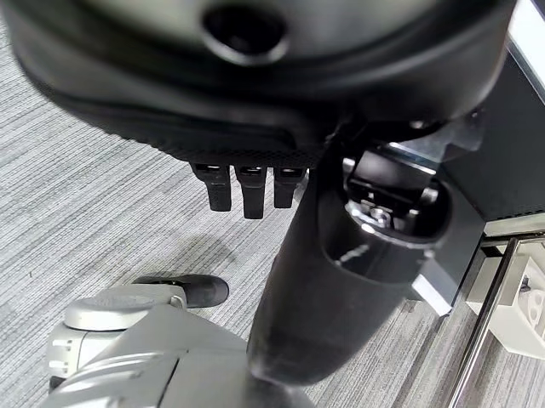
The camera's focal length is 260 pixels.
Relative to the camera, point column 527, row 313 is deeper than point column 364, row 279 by 73.1 centimetres.
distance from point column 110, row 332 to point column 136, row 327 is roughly 6.3 centimetres
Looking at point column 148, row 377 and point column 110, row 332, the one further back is point column 110, row 332.
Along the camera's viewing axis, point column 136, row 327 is 20.1 centimetres out.
